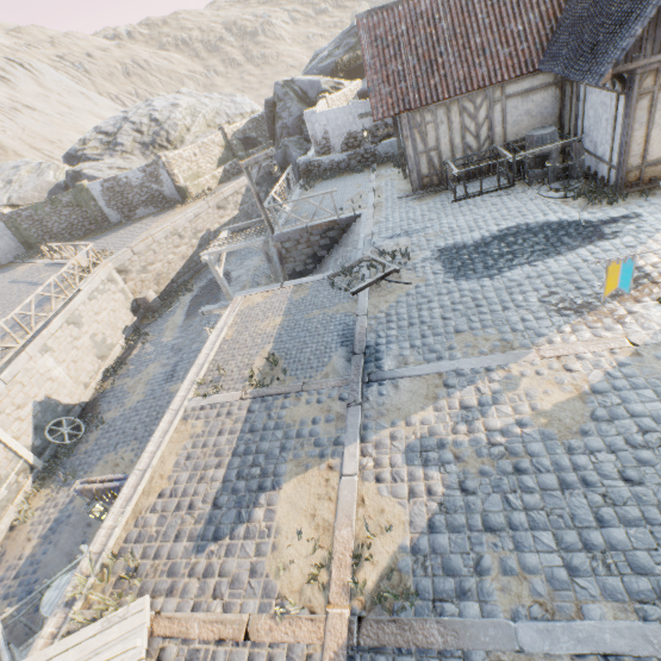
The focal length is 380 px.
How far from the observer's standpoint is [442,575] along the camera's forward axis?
462cm

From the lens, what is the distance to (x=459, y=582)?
4515 millimetres

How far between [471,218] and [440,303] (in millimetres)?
4469

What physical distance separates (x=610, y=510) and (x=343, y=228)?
13.0 meters

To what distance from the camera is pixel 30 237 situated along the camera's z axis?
2792 centimetres

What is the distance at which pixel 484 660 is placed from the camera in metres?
3.93

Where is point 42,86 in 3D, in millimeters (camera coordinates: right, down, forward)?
(-54028, -45889, 72045)

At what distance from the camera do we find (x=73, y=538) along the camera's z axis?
432 inches

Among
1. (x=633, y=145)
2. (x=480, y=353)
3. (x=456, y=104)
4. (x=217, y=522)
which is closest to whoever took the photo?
(x=217, y=522)

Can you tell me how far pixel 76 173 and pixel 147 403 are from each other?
23.2 meters

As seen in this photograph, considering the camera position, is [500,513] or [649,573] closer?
[649,573]

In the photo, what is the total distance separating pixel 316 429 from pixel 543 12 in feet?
48.8

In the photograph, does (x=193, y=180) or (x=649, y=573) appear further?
(x=193, y=180)

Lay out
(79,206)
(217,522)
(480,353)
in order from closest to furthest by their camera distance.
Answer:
(217,522)
(480,353)
(79,206)

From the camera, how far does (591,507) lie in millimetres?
4686

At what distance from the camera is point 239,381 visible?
8890mm

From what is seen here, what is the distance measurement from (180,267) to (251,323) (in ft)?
49.6

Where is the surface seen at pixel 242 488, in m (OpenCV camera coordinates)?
(-1.48, 2.67, 6.50)

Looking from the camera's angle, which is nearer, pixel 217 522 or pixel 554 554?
pixel 554 554

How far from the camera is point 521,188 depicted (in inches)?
488

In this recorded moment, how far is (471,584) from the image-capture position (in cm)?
447

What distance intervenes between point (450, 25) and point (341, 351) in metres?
12.4

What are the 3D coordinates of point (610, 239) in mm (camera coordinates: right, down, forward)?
(6567, -2125, 8786)
